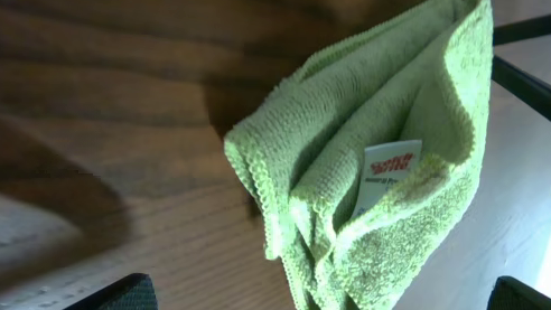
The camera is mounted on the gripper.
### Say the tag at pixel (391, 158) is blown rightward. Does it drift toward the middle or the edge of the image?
the edge

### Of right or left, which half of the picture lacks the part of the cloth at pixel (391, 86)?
left

